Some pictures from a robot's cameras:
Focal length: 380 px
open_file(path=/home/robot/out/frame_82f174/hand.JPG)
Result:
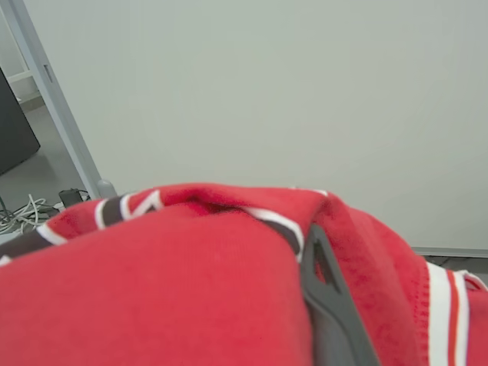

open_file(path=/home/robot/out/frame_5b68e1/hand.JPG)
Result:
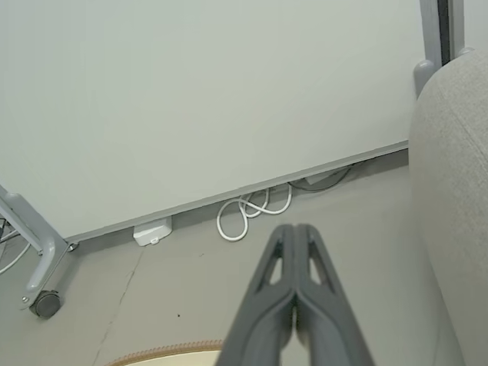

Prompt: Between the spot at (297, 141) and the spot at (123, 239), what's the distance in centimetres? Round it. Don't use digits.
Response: Fifty-seven centimetres

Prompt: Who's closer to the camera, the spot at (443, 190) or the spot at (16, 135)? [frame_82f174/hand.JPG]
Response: The spot at (443, 190)

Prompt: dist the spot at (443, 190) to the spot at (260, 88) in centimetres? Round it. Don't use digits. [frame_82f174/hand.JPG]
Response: Thirty-seven centimetres

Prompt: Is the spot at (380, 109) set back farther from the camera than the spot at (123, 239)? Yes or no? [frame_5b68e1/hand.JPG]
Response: No

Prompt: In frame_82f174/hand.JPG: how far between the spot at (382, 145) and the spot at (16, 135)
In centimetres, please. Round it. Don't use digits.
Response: One hundred ninety-two centimetres

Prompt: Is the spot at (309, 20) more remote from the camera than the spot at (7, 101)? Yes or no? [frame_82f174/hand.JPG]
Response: No

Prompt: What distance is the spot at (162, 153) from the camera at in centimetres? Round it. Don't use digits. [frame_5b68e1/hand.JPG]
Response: Eighty-six centimetres

